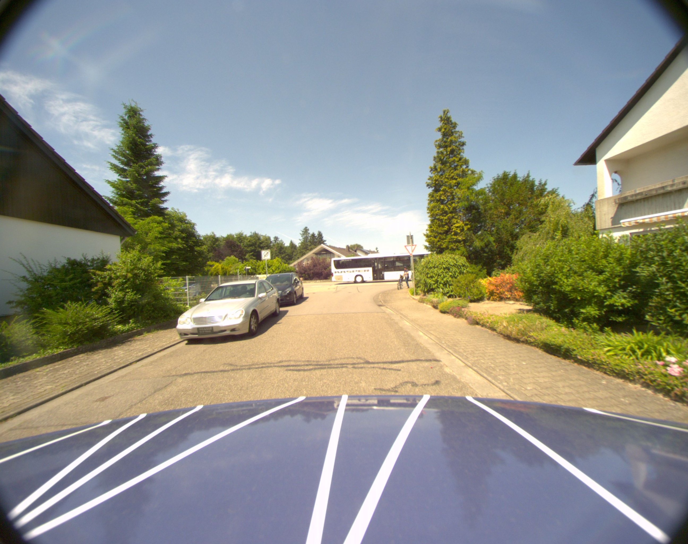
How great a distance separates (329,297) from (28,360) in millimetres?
11816

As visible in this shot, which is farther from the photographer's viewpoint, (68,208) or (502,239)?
(502,239)

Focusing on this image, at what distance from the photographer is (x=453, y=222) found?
53.3 feet

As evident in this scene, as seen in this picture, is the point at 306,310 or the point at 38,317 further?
the point at 306,310

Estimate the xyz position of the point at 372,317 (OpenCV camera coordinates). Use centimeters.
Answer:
(97, 152, 862)

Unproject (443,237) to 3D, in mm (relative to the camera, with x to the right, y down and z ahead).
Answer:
(6797, -2570, 16773)

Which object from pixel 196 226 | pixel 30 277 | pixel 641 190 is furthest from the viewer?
pixel 196 226

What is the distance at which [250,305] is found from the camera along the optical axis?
6.67m

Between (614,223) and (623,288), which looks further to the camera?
(614,223)

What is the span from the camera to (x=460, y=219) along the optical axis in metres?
16.4

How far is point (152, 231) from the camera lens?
509 inches

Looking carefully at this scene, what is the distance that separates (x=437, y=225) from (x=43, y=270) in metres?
18.4

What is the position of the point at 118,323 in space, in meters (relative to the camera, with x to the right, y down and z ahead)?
(-6.57, 1.42, 6.99)

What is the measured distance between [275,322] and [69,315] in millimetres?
4865

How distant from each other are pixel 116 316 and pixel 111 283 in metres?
0.95

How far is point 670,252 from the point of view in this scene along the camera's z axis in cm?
354

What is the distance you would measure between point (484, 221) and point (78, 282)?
19584mm

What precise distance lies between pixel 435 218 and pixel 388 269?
12.7 m

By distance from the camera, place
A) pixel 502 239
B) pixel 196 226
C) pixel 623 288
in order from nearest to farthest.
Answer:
pixel 623 288
pixel 502 239
pixel 196 226

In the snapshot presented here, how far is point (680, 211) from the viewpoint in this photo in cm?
773

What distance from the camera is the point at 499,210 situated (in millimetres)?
14992

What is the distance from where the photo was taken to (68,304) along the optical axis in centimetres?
617

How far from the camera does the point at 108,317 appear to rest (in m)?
6.77
